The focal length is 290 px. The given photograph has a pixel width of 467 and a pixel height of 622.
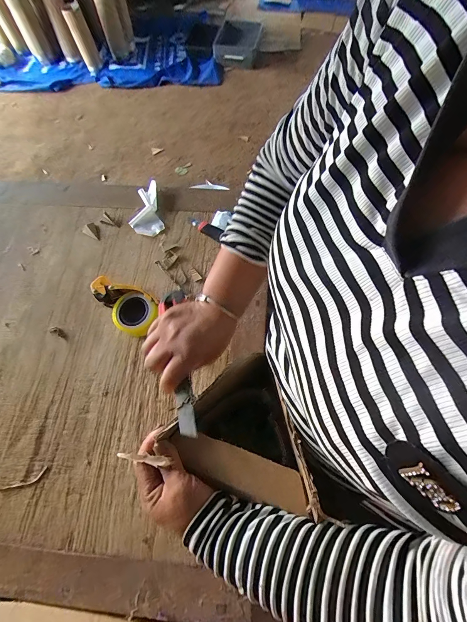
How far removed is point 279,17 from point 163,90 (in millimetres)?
955

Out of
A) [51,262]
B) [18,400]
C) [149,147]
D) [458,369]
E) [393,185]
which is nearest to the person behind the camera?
[458,369]

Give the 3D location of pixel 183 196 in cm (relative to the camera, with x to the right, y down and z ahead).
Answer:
(-14.6, -33.3, 84.2)

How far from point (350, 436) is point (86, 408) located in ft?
2.13

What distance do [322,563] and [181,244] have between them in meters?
0.71

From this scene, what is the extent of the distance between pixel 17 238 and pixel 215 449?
81.4 centimetres

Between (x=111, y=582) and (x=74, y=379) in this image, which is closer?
(x=111, y=582)

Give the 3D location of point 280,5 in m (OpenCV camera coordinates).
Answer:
(0.320, -2.107, 1.998)

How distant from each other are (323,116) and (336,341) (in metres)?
0.20

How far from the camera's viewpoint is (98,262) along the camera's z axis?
0.78m

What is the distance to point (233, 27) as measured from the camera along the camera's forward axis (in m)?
1.85

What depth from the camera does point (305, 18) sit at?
1906 millimetres

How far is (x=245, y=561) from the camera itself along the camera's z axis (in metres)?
0.27

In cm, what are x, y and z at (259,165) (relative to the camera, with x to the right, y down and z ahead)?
(3.2, -18.2, 36.4)

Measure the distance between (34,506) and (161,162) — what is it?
174.6 centimetres

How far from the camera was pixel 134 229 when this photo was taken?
2.657 ft

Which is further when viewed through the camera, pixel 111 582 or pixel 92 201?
pixel 92 201

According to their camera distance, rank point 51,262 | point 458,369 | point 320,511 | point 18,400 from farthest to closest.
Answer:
1. point 51,262
2. point 18,400
3. point 320,511
4. point 458,369

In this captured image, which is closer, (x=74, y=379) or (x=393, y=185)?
(x=393, y=185)

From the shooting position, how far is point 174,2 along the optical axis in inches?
70.98

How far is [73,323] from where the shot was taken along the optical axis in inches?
28.39

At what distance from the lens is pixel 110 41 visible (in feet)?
5.65

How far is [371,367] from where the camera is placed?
0.15 meters
